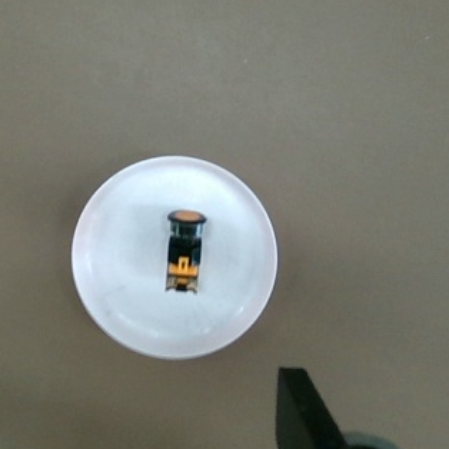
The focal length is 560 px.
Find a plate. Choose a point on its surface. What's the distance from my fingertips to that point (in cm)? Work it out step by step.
Where the fingertips would meet: pixel (120, 381), depth ≈ 16.4 cm
Plate: pixel (119, 252), depth ≈ 51.3 cm
Forward = object depth - fingertip depth = 51.3 - 16.4 = 34.9 cm
Right of the fingertips ≈ -2.4 cm
Down from the fingertips ≈ 0.8 cm
Total distance = √(forward² + right² + down²) = √(34.9² + (-2.4)² + 0.8²) = 35.0 cm
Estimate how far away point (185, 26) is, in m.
0.499
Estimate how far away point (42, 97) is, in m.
0.512
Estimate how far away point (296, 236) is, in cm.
50.8
